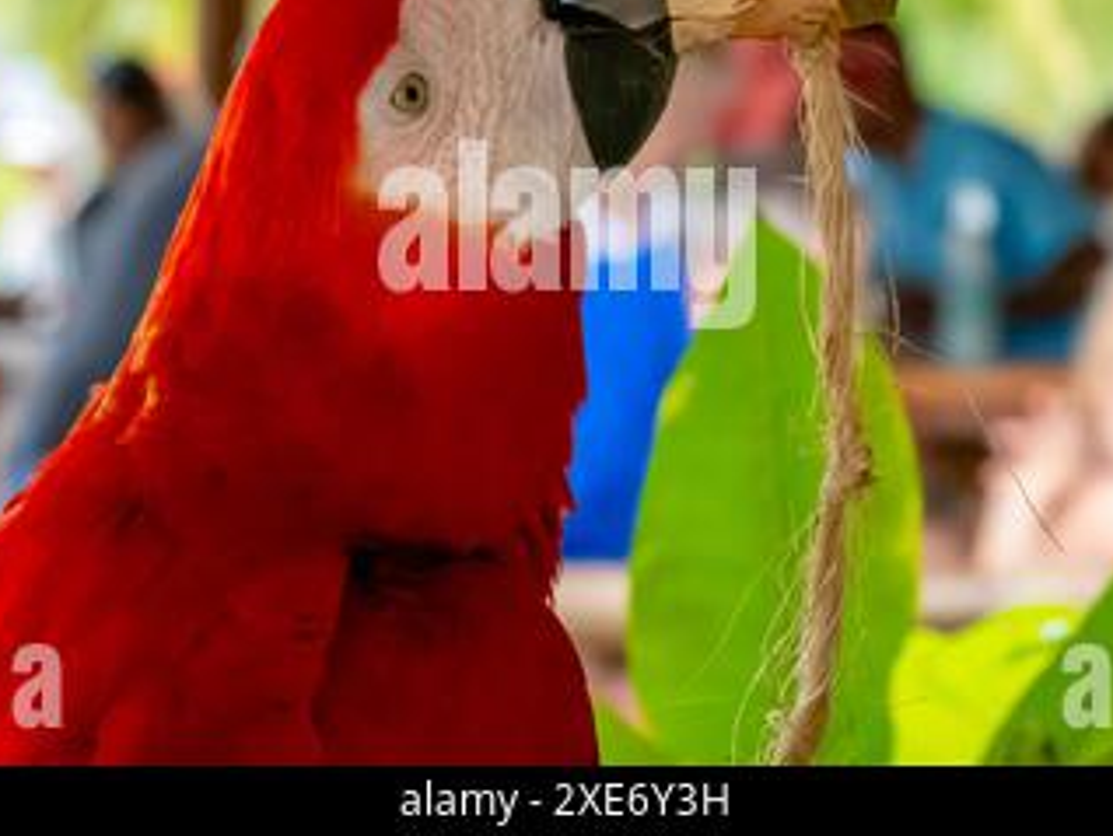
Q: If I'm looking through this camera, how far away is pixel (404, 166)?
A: 101.9 cm
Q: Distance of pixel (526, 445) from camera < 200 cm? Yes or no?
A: Yes
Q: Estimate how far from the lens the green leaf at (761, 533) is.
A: 114.8 cm
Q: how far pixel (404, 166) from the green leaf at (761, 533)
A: 20.5 cm
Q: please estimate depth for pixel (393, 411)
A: 102.0 cm
